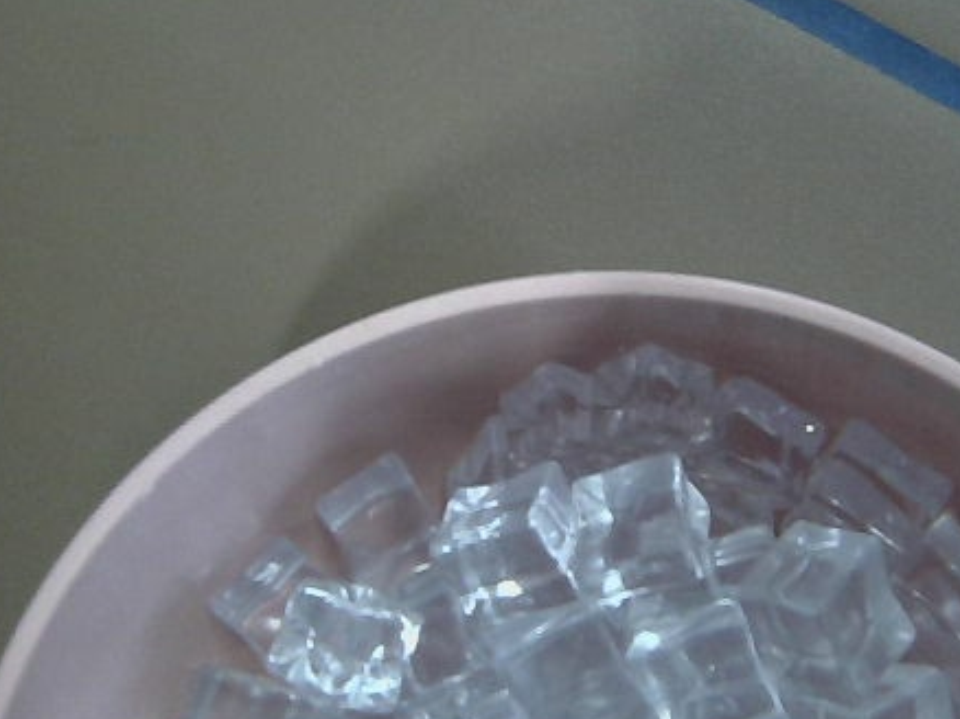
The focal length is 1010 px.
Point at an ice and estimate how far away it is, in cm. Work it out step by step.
Position in the image: (343, 643)
Endpoints: (283, 624), (406, 665)
Size in pixels = √((406 − 283)² + (665 − 624)²) = 130 px
Physical size ≈ 2.4 cm
Distance from the camera = focal length × physical size ÷ size in pixels = 1010 × 2.4 ÷ 130 = 18.6 cm
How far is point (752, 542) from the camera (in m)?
0.20
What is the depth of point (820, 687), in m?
0.19
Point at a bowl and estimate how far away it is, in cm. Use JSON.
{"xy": [110, 638], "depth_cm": 17.2}
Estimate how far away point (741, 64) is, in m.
0.24
